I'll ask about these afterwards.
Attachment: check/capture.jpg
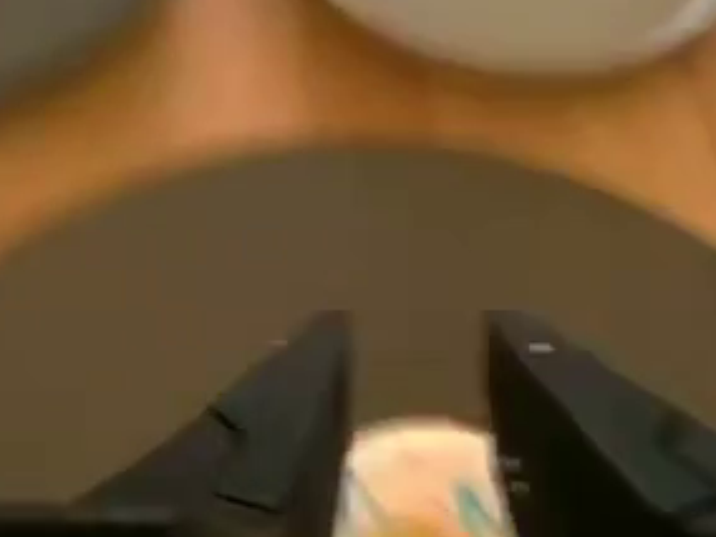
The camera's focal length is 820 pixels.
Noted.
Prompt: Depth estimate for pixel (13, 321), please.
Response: 25.6 cm, roughly.

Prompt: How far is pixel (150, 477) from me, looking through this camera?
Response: About 6.3 cm from the camera.

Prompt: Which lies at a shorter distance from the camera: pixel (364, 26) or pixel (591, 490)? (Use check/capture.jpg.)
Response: The nearer one is pixel (591, 490).

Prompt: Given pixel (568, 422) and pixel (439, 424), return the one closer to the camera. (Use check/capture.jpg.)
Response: Pixel (568, 422) is in front.

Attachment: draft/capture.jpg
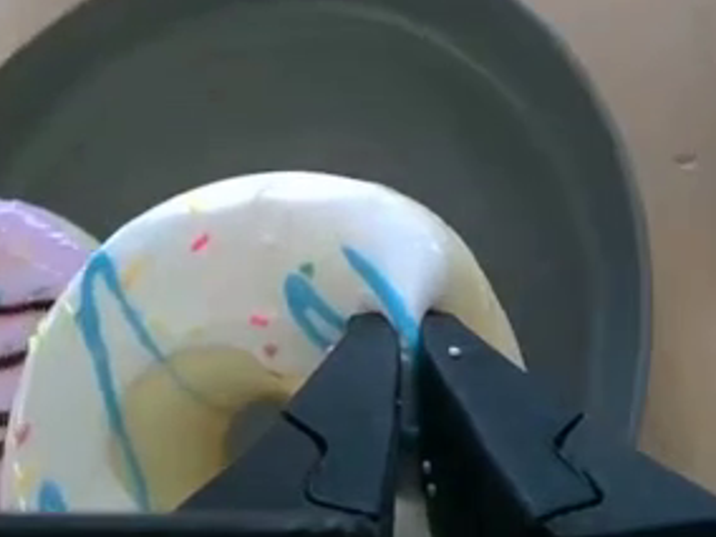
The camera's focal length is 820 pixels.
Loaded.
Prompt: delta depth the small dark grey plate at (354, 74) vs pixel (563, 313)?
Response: The small dark grey plate at (354, 74) is farther by 3.9 cm.

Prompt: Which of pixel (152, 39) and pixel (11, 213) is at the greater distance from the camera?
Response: Pixel (152, 39) is further.

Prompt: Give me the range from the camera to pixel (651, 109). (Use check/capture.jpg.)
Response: That's 30.5 cm.

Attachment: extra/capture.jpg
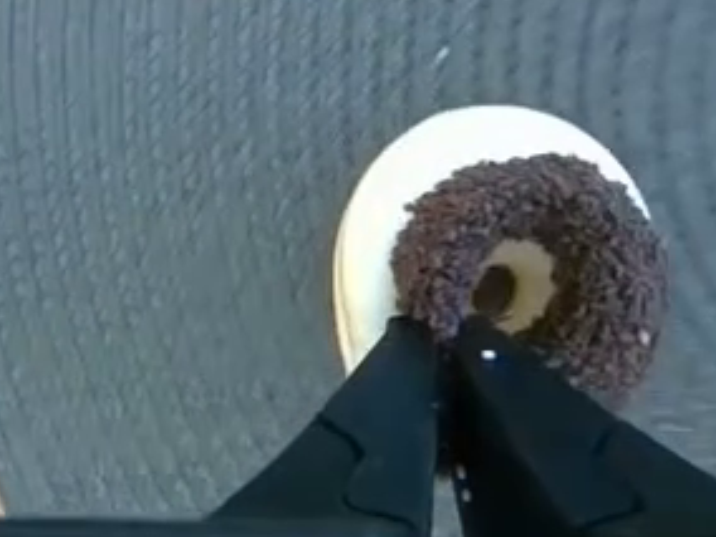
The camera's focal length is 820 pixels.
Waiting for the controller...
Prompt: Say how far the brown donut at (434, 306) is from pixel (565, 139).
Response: It's about 3.5 cm.

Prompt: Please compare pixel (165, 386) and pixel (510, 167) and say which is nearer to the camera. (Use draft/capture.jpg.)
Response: Looks like pixel (165, 386).

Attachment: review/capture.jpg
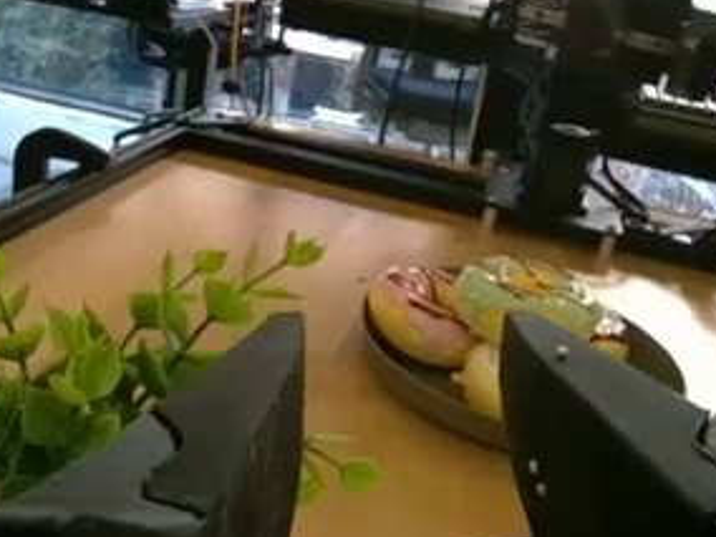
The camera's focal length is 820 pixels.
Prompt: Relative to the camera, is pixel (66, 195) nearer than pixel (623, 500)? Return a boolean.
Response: false

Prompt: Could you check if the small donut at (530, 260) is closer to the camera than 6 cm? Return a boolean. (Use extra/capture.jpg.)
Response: false

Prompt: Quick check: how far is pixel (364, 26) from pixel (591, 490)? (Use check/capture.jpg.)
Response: Straight line: 24.3 cm.

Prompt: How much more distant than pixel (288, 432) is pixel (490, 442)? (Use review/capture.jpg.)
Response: The gap is 34.2 cm.

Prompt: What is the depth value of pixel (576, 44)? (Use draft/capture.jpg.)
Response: Roughly 18.5 cm from the viewpoint.

